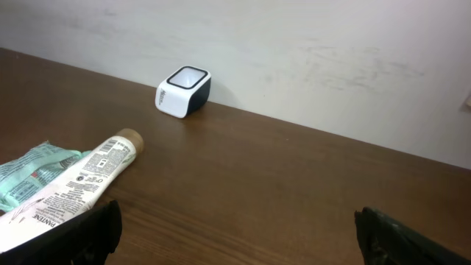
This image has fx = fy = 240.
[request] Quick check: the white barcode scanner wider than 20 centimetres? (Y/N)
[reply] N
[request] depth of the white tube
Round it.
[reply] 28 centimetres
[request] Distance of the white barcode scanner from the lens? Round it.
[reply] 53 centimetres
